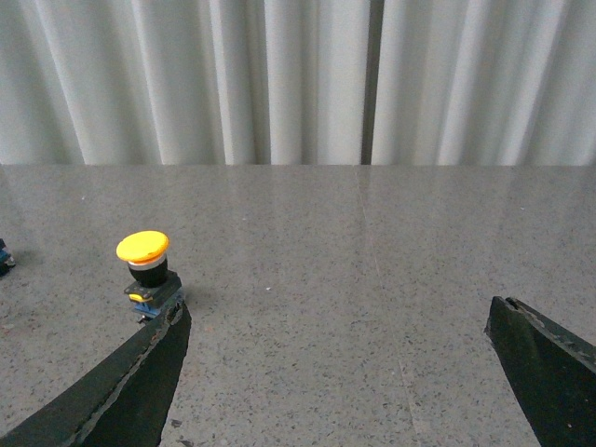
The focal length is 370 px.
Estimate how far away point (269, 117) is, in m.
0.642
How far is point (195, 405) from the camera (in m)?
0.253
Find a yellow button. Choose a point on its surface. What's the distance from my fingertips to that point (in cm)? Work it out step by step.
Where the fingertips would meet: at (327, 311), depth ~ 10.0 cm
Yellow button: at (142, 247), depth ~ 28.8 cm
Forward = object depth - fingertip depth = 28.8 - 10.0 = 18.8 cm
Right of the fingertips ~ -13.0 cm
Down from the fingertips ~ -0.7 cm
Total distance = sqrt(forward**2 + right**2 + down**2) = sqrt(18.8**2 + (-13.0)**2 + (-0.7)**2) = 22.9 cm
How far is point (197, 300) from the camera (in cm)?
34.6
